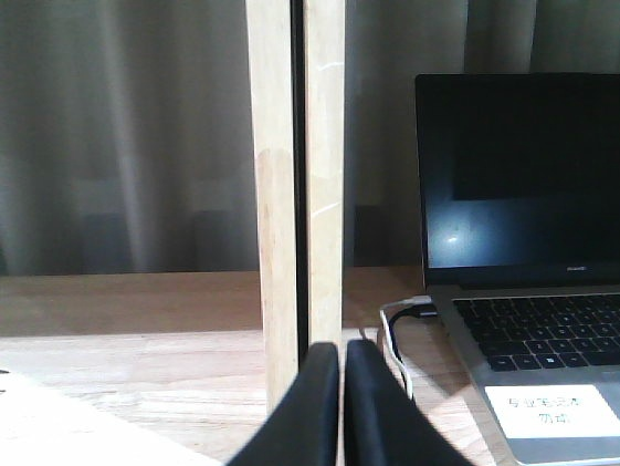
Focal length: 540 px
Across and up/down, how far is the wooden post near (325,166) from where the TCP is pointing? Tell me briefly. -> It needs 0.2 in to the left and 0.4 in up.
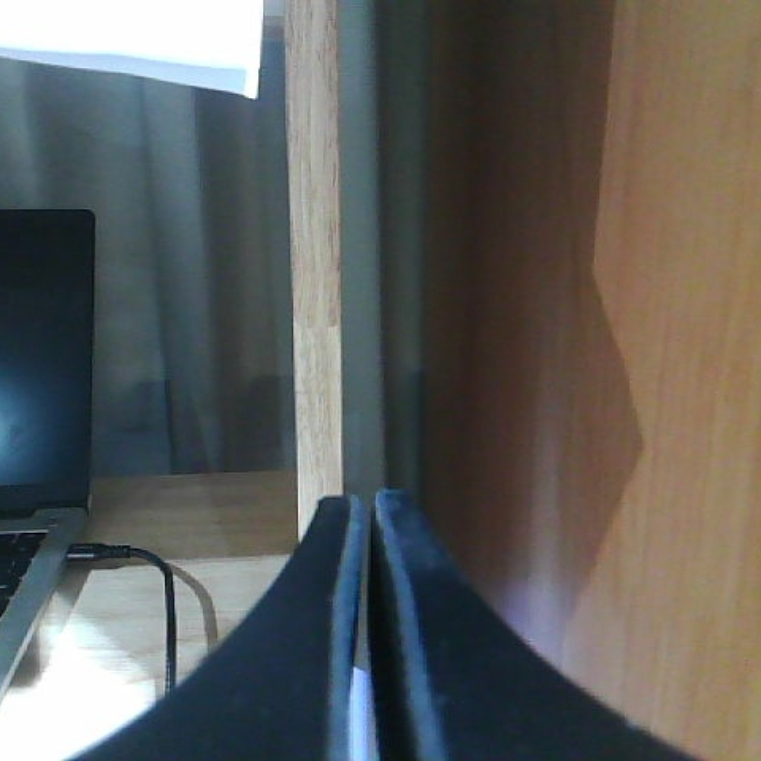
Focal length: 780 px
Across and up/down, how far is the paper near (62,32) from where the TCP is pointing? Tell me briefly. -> It needs 2.9 in to the left and 3.0 in up.
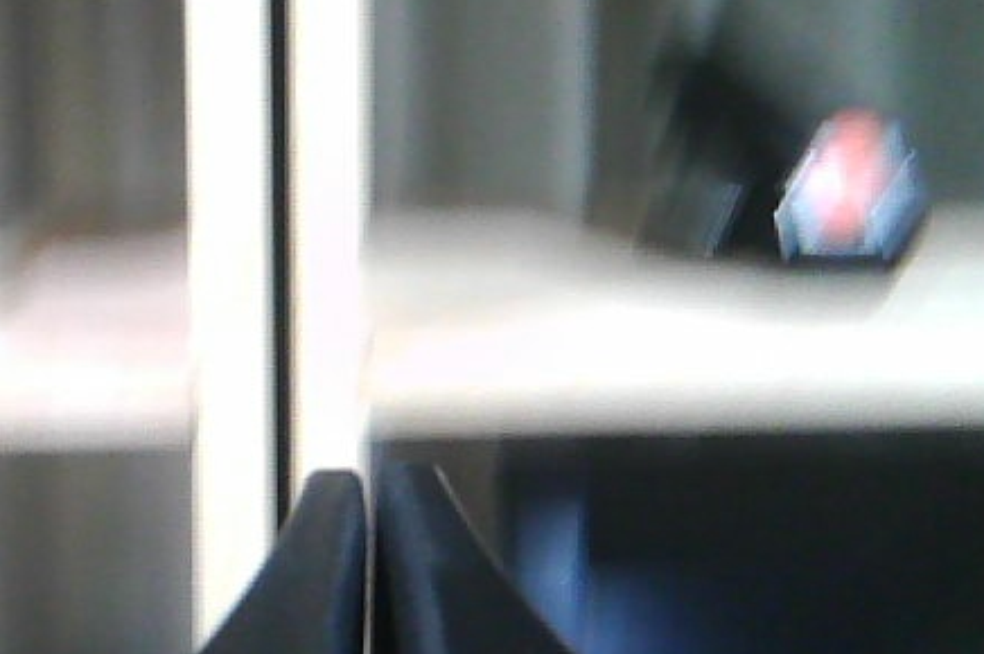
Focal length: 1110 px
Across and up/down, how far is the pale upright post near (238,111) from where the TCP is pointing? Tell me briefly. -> It needs 1.1 in to the left and 0.2 in up.
